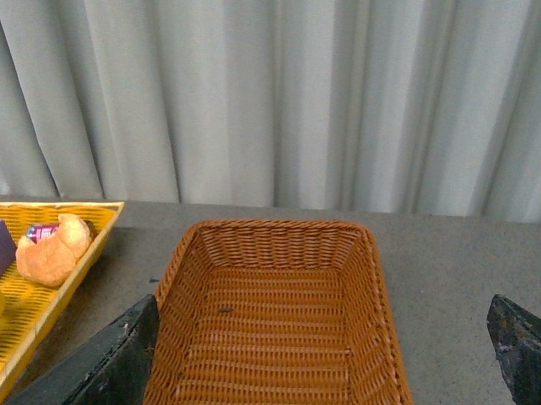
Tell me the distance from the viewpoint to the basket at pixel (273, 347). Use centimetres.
42.1 cm.

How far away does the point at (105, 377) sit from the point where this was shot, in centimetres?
7.9 cm.

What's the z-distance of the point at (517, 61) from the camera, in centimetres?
56.0 cm.

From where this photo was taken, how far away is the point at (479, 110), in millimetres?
Somewhere near 600 mm.

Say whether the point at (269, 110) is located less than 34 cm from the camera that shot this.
Nope

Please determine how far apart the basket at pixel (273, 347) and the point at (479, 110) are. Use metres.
Somewhere around 0.468 m.

